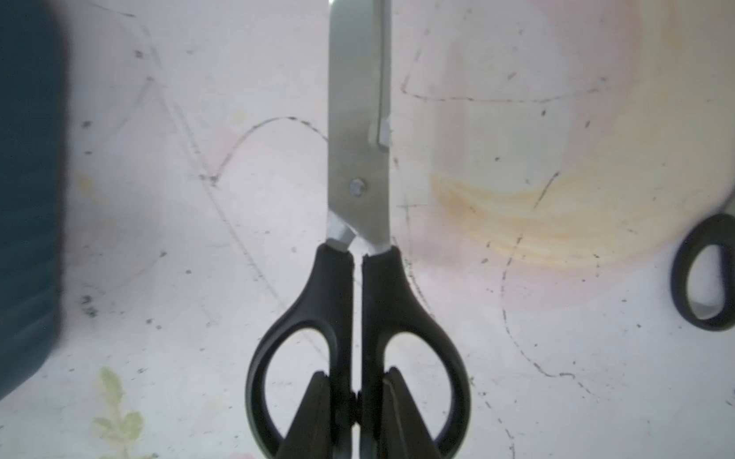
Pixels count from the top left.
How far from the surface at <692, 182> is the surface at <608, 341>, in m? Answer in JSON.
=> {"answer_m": 0.080}
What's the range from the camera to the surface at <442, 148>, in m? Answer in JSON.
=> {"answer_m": 0.141}
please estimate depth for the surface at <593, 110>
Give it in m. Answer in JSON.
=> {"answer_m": 0.135}
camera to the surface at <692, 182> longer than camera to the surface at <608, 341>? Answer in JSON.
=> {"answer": false}
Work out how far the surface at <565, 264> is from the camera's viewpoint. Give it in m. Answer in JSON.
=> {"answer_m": 0.153}
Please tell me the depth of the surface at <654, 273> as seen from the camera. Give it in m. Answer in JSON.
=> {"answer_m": 0.152}
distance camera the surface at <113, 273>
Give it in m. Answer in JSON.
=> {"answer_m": 0.166}
